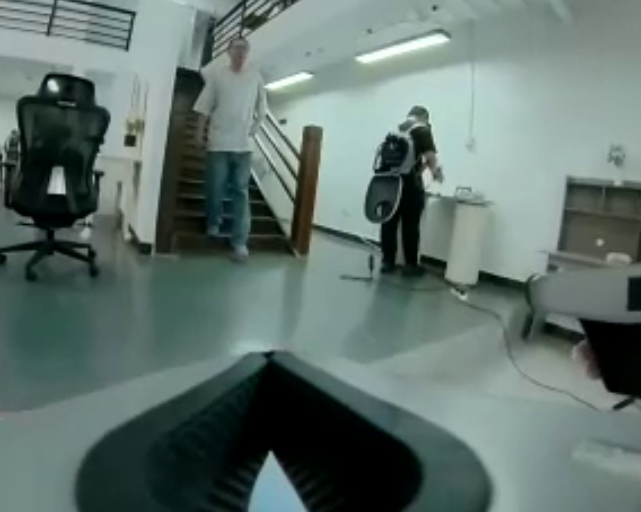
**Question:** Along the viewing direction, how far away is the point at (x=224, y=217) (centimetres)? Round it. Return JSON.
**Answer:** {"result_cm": 300}

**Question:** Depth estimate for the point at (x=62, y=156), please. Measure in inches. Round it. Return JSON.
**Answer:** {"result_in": 58}

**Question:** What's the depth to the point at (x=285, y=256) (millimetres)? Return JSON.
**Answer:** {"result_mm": 3183}

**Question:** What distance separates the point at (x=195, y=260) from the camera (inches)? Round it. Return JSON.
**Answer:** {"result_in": 101}

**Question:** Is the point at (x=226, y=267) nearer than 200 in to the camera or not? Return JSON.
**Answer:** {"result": true}

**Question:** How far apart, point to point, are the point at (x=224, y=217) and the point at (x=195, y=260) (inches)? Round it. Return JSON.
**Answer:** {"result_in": 23}

